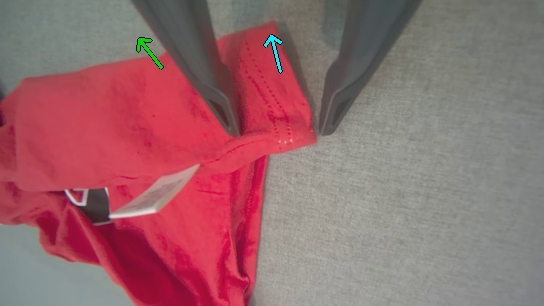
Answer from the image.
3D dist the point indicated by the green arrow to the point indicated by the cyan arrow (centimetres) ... 8
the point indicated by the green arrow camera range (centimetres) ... 12
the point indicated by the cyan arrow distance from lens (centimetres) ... 10
